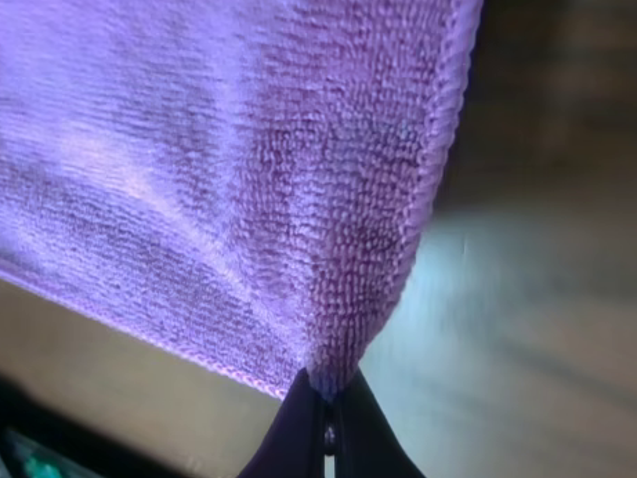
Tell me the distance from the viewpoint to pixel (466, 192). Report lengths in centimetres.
10.7 cm
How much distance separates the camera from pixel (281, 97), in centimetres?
10.8 cm
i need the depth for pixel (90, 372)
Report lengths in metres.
0.229 m
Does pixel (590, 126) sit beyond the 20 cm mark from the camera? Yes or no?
no
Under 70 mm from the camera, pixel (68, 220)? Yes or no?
no
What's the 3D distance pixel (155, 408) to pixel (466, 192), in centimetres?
18.7 cm
